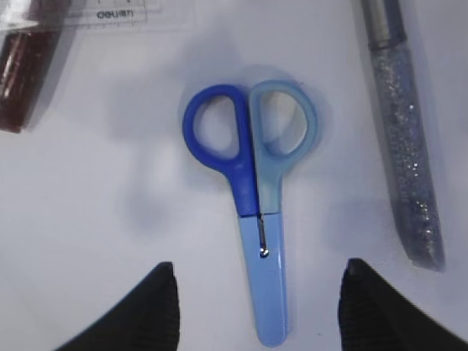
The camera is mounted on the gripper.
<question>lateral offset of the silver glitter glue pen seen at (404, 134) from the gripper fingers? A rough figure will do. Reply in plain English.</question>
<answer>The side-to-side move that centers the gripper on the silver glitter glue pen seen at (404, 134) is 2 inches right.</answer>
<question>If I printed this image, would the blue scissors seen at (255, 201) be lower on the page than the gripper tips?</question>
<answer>No.</answer>
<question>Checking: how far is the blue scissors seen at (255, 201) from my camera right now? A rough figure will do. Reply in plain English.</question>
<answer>The distance from the camera to the blue scissors seen at (255, 201) is 7 inches.</answer>
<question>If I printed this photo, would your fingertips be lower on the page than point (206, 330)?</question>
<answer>No.</answer>
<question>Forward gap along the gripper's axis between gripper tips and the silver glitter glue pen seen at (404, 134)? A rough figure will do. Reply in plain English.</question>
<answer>The approach-axis offset between the TCP and the silver glitter glue pen seen at (404, 134) is 2 inches.</answer>
